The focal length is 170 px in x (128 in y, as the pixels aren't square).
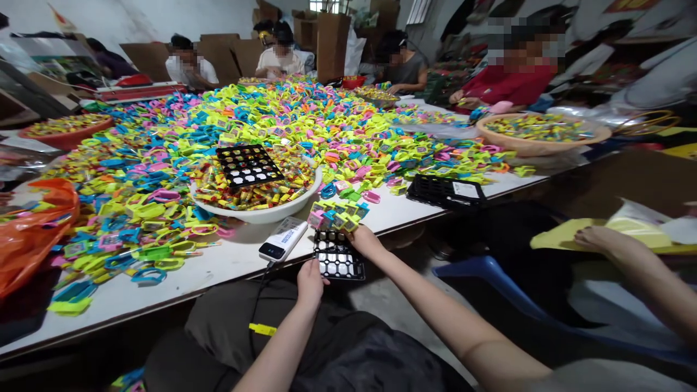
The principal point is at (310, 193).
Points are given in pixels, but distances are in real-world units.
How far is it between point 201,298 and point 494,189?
3.186ft

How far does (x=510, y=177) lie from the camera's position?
662 millimetres

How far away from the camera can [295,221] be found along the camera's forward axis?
46.9cm

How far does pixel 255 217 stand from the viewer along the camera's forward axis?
18.60 inches

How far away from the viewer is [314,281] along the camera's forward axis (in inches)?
13.68

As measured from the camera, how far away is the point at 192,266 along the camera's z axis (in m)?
0.413

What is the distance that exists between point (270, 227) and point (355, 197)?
0.990 feet

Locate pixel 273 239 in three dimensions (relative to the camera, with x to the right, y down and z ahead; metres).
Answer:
(-0.094, 0.155, 0.426)

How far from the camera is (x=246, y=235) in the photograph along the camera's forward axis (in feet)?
1.530

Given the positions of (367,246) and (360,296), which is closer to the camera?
(367,246)

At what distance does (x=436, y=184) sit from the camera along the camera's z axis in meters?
0.542

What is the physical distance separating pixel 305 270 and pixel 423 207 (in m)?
0.445

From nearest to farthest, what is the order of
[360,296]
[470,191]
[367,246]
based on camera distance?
[367,246] → [470,191] → [360,296]

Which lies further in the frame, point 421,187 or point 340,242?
point 421,187

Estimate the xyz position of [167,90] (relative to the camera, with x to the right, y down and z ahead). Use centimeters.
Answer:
(-86.0, -81.7, 101.3)

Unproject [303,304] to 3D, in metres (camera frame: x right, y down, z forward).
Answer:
(-0.015, 0.272, 0.312)

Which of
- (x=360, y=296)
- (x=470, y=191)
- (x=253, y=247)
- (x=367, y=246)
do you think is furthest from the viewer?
(x=360, y=296)

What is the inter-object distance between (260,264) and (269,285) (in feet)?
0.238

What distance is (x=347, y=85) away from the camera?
1.823m

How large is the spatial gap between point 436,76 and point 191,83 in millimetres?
3329

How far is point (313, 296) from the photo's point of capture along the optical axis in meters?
0.323

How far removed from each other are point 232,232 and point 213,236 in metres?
0.057

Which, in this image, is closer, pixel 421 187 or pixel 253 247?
pixel 253 247
